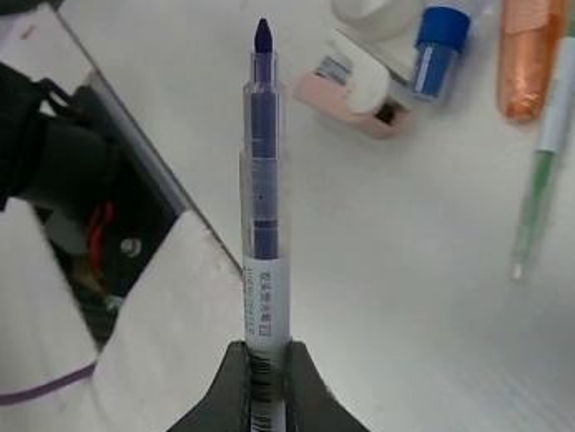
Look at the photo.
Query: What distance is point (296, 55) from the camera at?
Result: About 39.0cm
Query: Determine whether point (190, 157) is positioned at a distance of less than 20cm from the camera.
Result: No
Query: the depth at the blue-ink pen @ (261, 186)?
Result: About 12.7cm
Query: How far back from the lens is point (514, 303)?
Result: About 26.2cm
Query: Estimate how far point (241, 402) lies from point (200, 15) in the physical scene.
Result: About 40.7cm
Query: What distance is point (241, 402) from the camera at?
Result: About 10.4cm
